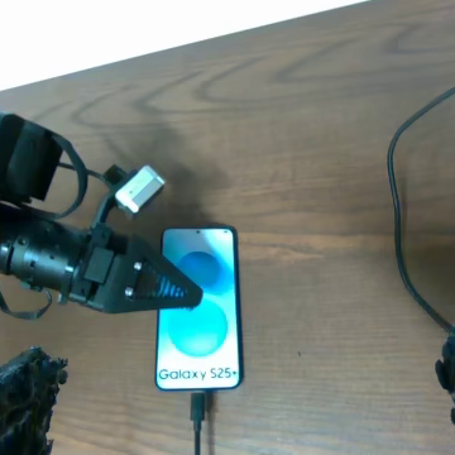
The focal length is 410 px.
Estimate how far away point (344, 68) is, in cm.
48.5
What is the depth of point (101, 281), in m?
0.298
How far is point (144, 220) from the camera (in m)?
0.478
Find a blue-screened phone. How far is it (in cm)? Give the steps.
Position in the image: (199, 358)
Endpoints: (195, 228), (199, 389)
Span in the image = sqrt((199 - 195)^2 + (389 - 228)^2) = 161 px
True span: about 15.9 cm
Depth = focal length * true span / span in the image = 410 * 15.9 / 161 = 40.5 cm
